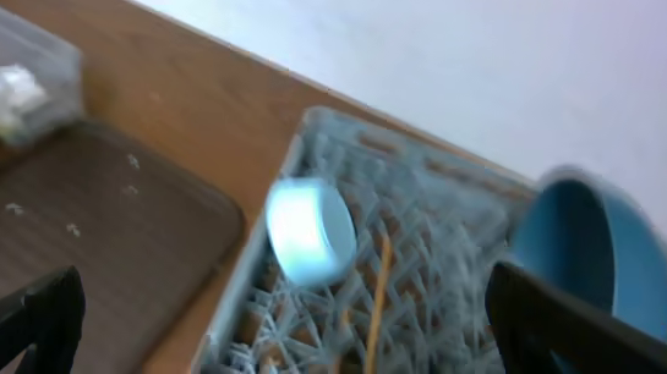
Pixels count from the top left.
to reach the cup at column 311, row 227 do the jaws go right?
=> yep
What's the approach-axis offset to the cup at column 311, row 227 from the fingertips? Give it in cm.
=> approx. 24.3 centimeters
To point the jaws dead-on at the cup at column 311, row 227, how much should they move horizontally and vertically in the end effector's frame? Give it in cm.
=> 2.3 centimeters right / 15.1 centimeters down
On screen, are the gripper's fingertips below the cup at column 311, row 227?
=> yep
